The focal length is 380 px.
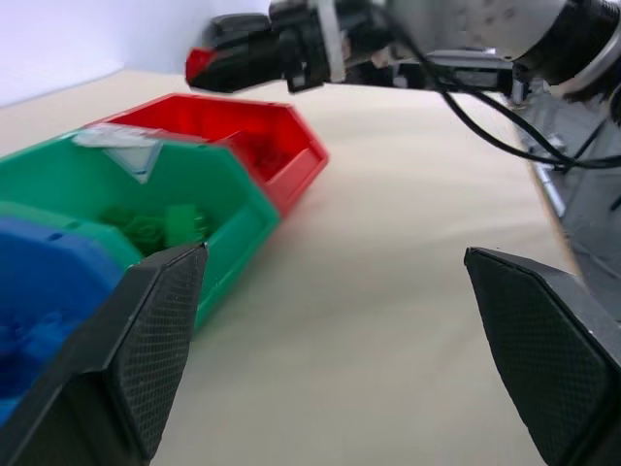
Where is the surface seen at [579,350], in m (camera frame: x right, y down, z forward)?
(0.044, 0.019, 0.061)

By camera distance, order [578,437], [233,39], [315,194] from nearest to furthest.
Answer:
[578,437] → [233,39] → [315,194]

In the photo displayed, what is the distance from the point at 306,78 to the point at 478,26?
0.125 meters

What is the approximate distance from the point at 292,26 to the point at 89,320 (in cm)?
23.6

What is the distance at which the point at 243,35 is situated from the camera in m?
0.257

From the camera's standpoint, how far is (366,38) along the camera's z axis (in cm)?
25.6

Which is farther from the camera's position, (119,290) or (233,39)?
(233,39)

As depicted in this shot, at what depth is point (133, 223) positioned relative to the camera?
0.903ft

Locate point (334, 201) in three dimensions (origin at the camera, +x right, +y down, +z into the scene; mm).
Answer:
(23, -31, 362)

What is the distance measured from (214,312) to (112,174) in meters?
0.136

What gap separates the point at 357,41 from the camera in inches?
10.07

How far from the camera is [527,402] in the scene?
0.074 metres

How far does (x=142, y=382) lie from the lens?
0.209 ft

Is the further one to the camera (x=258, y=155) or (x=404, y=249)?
(x=258, y=155)

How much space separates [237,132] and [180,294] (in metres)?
0.332

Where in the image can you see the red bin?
(291, 160)

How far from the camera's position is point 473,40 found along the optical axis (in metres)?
0.271

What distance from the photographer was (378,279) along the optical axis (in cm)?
26.8
